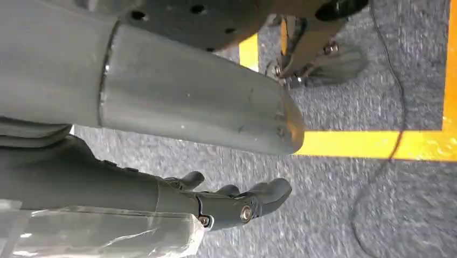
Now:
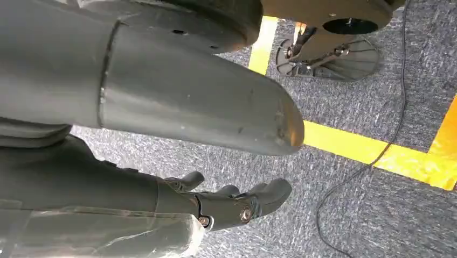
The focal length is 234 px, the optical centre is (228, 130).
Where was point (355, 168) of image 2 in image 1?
[375, 165]
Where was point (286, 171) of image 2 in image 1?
[306, 188]
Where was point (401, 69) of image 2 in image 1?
[386, 60]
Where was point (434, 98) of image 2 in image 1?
[427, 77]
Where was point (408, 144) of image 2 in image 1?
[420, 128]
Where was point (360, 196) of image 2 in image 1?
[391, 194]
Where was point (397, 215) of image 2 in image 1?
[437, 204]
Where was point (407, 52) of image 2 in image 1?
[387, 44]
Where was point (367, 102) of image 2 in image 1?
[365, 98]
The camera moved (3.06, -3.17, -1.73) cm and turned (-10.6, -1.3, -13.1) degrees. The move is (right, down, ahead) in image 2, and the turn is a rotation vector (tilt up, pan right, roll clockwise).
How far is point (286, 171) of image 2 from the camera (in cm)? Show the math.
Same point in image 1: (306, 188)
Lens distortion: small
Corrected for the turn = (306, 188) rotated by (10.6, 1.3, 13.1) degrees = (299, 160)
Disparity in x = 299 - 286 = 13 px
Pixels from centre = 299 - 228 = 71 px
Depth = (focal length · move right - pixels from centre · move ahead) / disparity = (234 · 3.06 - 71 · (-1.73)) / 13 = (716.04 - (-122.83)) / 13 = 838.87 / 13 = 64.5 cm
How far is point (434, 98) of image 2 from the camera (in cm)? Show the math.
Same point in image 1: (427, 77)
Lens distortion: small
Corrected for the turn = (427, 77) rotated by (10.6, 1.3, 13.1) degrees = (458, 79)
Disparity in x = 458 - 434 = 24 px
Pixels from centre = 458 - 228 = 230 px
Depth = (focal length · move right - pixels from centre · move ahead) / disparity = (234 · 3.06 - 230 · (-1.73)) / 24 = (716.04 - (-397.9)) / 24 = 1113.94 / 24 = 46.4 cm
